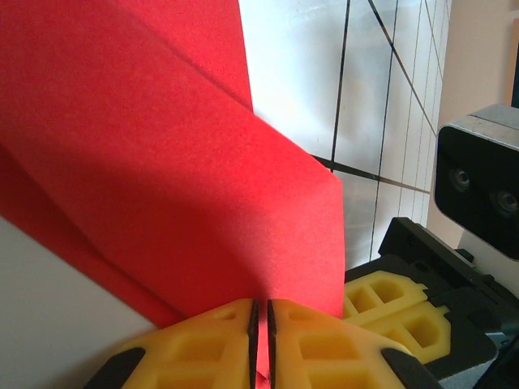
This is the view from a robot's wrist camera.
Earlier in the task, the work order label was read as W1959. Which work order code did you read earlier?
The work order code I read earlier was W1959.
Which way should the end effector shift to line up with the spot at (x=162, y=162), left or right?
Left
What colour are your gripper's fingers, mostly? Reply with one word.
Yellow
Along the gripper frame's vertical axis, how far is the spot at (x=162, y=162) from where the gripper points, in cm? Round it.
Up 5 cm
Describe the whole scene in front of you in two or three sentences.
A folded red sheet of material fills much of the view, with the tips of my yellow and black gripper fingers at the bottom edge. Behind it is a pale, shiny surface with dark lines across it. On the right, another gripper with yellow fingers and a black device with round lenses can be seen.
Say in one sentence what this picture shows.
A close wrist-camera view shows folded red material by my gripper's fingers, with another yellow-fingered gripper to the right.
